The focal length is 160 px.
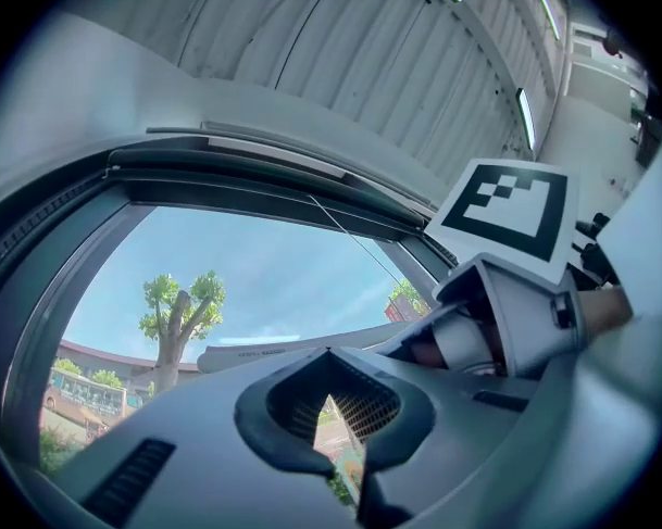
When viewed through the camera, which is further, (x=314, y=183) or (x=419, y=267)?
(x=419, y=267)

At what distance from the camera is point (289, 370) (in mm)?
69

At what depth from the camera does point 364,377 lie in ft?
0.222

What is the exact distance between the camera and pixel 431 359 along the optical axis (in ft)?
0.228

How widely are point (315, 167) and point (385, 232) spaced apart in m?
0.721

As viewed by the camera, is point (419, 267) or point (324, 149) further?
point (324, 149)

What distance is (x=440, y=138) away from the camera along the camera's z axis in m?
1.284

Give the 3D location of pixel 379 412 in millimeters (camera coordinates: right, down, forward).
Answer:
(24, 70, 60)

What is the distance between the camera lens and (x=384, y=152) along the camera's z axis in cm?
113.0

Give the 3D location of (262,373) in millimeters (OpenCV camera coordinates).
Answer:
(-32, 52, 66)

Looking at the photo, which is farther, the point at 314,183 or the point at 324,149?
the point at 324,149

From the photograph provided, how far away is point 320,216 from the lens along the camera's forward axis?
15.74 inches

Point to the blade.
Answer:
(295, 347)

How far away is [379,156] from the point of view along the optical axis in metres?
1.100

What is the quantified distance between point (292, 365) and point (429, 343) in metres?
0.070

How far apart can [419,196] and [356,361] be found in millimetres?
1623

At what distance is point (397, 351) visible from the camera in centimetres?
7.6

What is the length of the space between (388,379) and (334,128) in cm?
126.6
